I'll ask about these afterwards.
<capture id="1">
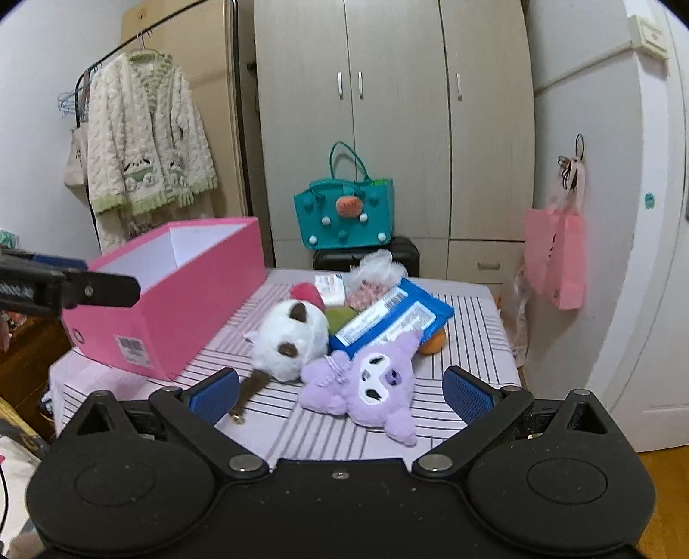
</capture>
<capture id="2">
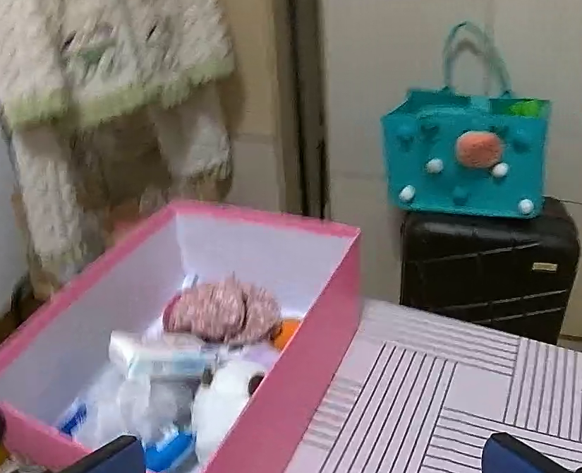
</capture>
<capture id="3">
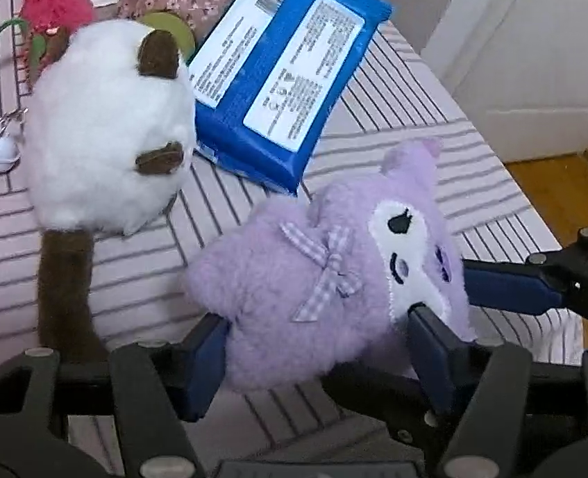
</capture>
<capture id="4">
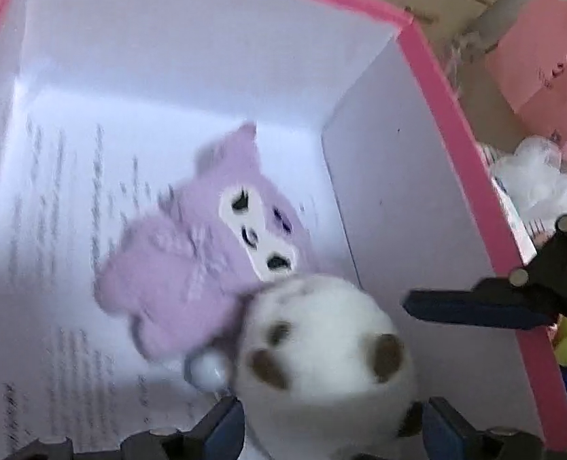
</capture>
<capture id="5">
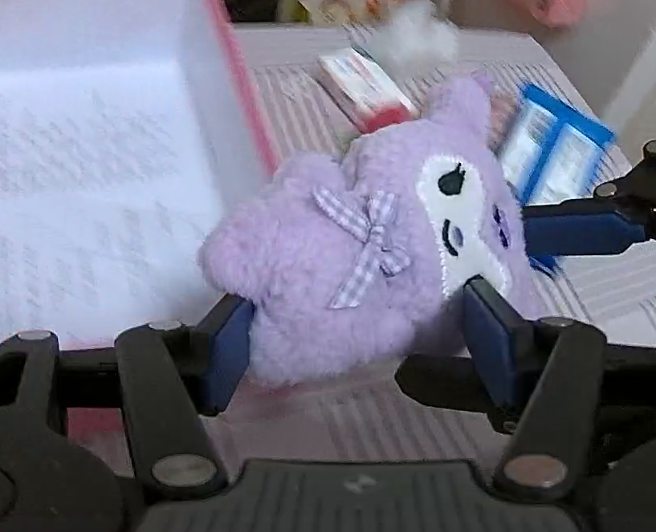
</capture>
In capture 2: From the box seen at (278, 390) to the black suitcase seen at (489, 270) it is 74.0 centimetres.
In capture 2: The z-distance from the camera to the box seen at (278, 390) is 33.4 centimetres.
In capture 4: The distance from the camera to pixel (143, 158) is 26.9 centimetres.
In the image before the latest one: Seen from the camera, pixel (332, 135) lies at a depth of 32.2 centimetres.
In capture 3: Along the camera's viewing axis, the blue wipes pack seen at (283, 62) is 25.4 centimetres out.
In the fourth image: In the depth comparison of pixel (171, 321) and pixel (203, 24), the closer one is pixel (171, 321).
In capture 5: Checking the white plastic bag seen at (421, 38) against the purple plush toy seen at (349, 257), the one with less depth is the purple plush toy.
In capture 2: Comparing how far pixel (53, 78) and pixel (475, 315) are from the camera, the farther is pixel (475, 315).
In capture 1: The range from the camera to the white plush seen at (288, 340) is 29.3 centimetres.
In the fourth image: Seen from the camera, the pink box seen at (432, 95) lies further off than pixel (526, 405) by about 7.0 centimetres.
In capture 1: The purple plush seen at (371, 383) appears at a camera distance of 26.0 centimetres.
